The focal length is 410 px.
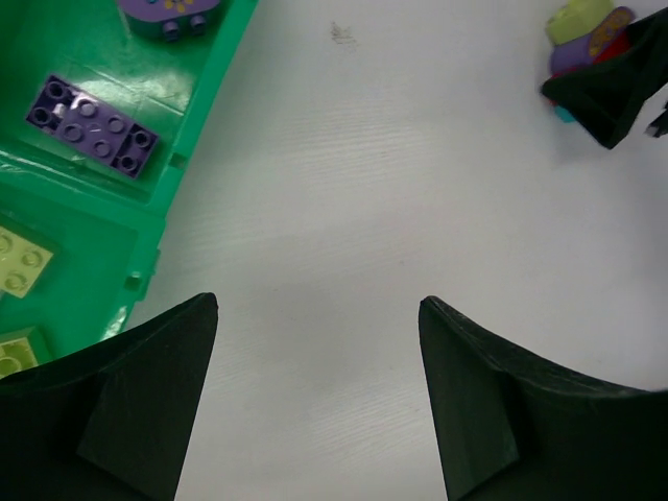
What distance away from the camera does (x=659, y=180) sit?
421 millimetres

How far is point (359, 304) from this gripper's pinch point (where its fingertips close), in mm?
184

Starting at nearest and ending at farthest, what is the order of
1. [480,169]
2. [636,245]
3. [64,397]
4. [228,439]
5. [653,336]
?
1. [64,397]
2. [228,439]
3. [480,169]
4. [636,245]
5. [653,336]

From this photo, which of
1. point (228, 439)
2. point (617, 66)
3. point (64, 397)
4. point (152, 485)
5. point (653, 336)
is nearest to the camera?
point (64, 397)

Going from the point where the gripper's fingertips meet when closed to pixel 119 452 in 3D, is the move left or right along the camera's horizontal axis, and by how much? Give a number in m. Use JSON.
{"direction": "left", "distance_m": 0.038}

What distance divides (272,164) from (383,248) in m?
0.110

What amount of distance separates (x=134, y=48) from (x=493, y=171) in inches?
11.22

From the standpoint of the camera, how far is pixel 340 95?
29.5cm

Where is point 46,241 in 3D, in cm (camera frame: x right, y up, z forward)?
(-16.8, 0.9, 23.9)

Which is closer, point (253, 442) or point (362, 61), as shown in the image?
point (362, 61)

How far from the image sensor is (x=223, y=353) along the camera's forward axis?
299mm

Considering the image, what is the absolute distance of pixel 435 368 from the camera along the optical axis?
12.2 cm

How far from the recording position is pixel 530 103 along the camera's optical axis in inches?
13.83

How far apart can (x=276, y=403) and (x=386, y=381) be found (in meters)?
0.097

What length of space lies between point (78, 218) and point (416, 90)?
25.3 cm

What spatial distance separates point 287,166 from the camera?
29.1 centimetres

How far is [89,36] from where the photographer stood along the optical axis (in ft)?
0.771

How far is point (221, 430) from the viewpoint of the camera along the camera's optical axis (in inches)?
12.16

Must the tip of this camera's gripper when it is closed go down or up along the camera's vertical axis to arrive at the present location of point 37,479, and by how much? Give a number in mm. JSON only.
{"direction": "down", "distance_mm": 18}

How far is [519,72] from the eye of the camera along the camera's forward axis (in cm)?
34.2

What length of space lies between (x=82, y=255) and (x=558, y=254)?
40.1cm

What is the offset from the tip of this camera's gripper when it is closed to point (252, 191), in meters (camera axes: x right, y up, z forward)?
(-0.049, 0.063, 0.136)

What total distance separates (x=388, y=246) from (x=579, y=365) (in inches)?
10.65

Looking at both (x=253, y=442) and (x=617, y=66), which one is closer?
(x=617, y=66)

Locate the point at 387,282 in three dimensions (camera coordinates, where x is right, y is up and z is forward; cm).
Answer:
(4.8, -2.1, 33.4)

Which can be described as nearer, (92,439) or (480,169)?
(92,439)

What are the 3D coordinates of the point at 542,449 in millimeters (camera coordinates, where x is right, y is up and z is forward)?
(32, -29, 61)
